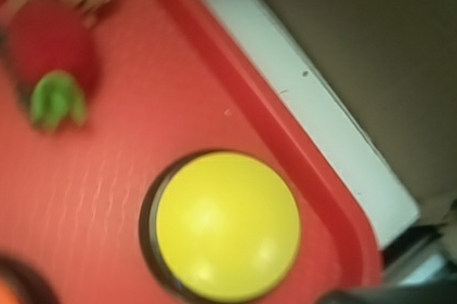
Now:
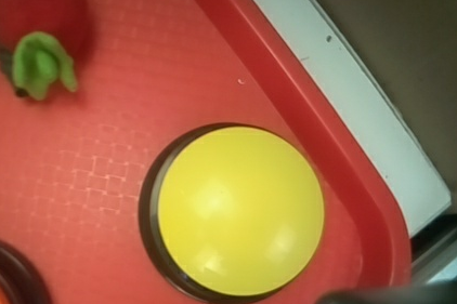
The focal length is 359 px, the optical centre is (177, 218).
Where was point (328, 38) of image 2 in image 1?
[304, 73]
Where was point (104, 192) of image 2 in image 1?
[108, 211]
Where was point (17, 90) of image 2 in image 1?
[33, 122]
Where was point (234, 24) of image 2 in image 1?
[220, 64]
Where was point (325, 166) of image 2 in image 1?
[303, 185]
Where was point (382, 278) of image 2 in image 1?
[357, 284]
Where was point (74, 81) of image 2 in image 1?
[84, 113]
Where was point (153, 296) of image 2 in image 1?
out of view
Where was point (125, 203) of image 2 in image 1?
[126, 221]
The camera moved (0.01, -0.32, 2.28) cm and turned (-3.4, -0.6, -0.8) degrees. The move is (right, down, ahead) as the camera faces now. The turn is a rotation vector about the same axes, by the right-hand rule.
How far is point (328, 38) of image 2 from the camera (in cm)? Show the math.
Match in image 1: (304, 73)
Lens distortion: too large to triangulate
Depth by eye ≈ 19.5 cm
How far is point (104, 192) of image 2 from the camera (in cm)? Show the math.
Match in image 1: (108, 211)
Lens distortion: small
Without the rotation = (108, 211) rotated by (3.4, 0.6, 0.8) degrees = (112, 189)
Parallax in x = 112 − 104 = 8 px, too small to triangulate
Depth by eye ≈ 18.0 cm
